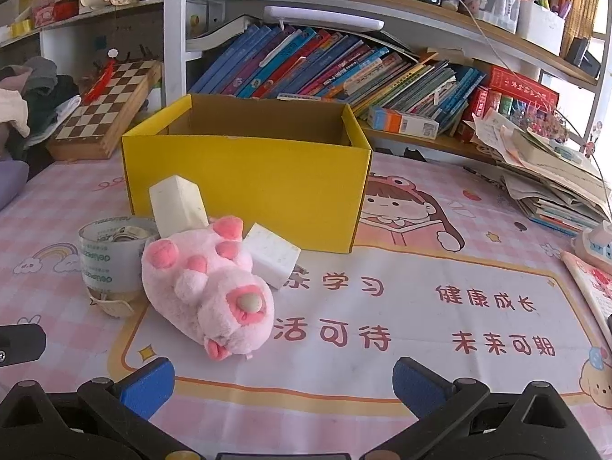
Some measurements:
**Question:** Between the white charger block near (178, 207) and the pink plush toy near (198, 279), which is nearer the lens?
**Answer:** The pink plush toy, I think.

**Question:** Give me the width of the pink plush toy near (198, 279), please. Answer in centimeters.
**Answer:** About 7.6 centimeters across.

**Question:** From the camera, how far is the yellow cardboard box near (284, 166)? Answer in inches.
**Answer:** That's 11.7 inches.

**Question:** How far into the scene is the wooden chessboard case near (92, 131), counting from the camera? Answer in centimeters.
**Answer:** Roughly 50.4 centimeters.

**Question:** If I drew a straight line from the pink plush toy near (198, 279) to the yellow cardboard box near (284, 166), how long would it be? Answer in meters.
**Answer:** Around 0.141 meters.

